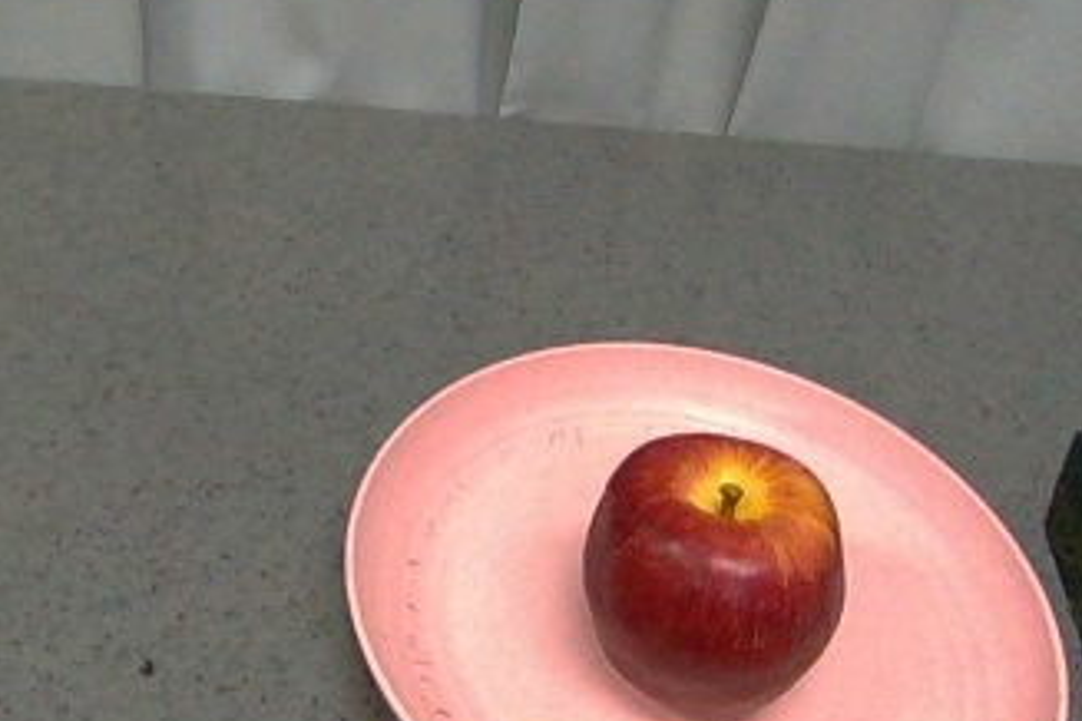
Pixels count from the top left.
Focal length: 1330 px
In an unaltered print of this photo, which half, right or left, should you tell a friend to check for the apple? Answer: right
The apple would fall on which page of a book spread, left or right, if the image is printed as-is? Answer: right
